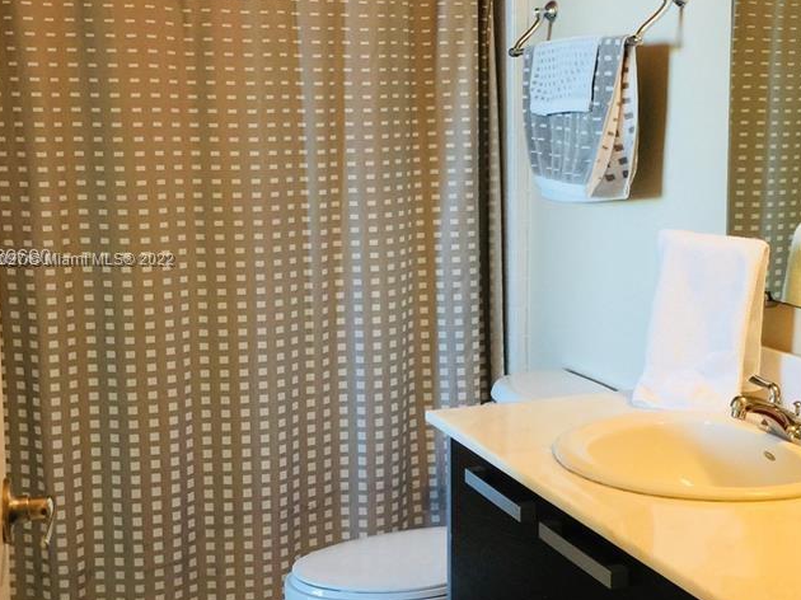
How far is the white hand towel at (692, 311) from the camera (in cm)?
239.7
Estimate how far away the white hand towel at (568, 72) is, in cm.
282.5
